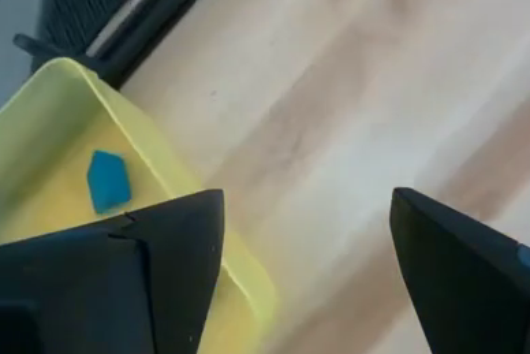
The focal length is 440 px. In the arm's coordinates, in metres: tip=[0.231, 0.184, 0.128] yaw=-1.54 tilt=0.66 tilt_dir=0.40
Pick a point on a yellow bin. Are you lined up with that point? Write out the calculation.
Yellow bin: at (43, 178)
Spot straight below the gripper: (356, 231)
Offset right in the picture: about -0.212 m
Offset up in the picture: about 0.039 m
Picture right, in the arm's axes = (cos(yaw), sin(yaw)) = (cos(-1.54), sin(-1.54)) = (0.031, -1.000)
Picture up, in the arm's axes = (-sin(yaw), cos(yaw)) = (1.000, 0.031)
Move = offset right * picture right + offset up * picture up = -0.212 * (0.031, -1.000) + 0.039 * (1.000, 0.031) = (0.032, 0.213) m
Goal = tip + move = (0.231, 0.184) + (0.032, 0.213) = (0.263, 0.397) m
Length of the move = sqrt(0.032^2 + 0.213^2) = 0.215 m
Lined up (within 0.02 m)? 0.215 >= 0.02, so no
